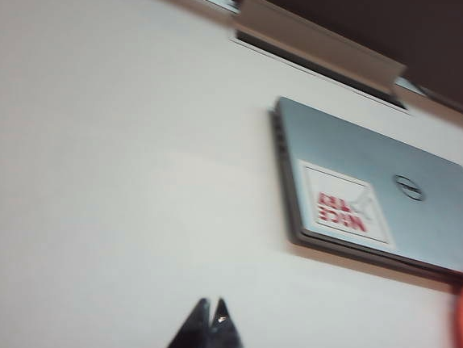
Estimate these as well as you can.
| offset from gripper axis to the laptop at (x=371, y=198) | 0.134 m to the right / 0.133 m down |
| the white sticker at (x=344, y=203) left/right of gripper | Right |
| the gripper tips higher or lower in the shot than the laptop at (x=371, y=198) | Lower |
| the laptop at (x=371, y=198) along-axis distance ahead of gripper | 0.253 m |
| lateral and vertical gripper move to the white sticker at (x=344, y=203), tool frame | 0.099 m to the right / 0.121 m down |
